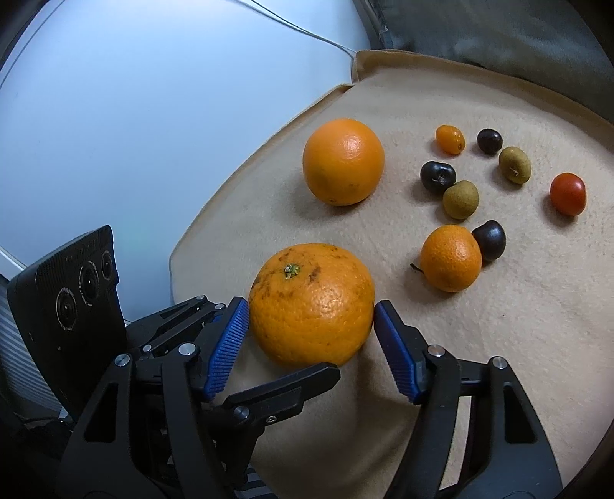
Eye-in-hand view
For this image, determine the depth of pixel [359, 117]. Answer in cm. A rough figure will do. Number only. 24
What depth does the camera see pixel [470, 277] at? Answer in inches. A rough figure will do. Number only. 4
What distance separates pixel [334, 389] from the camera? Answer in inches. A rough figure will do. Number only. 5
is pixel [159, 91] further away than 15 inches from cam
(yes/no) No
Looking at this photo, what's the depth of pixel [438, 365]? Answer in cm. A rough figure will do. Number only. 6
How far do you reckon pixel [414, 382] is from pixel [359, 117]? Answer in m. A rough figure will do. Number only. 0.26
